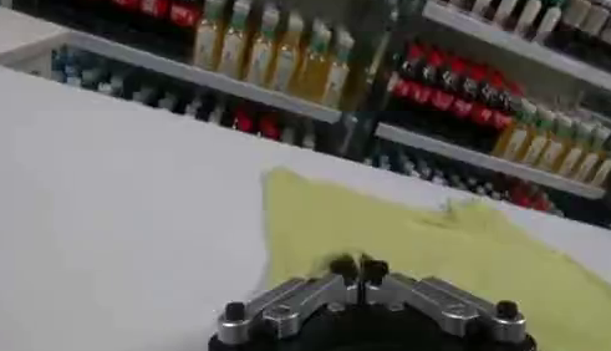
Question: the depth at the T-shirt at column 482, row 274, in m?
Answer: 0.496 m, roughly.

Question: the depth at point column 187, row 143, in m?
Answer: 0.561 m, roughly.

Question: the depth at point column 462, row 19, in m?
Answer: 1.109 m, roughly.

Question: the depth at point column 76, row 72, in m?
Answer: 1.162 m, roughly.

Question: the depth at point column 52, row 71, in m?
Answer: 1.158 m, roughly.

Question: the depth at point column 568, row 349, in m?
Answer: 0.409 m, roughly.

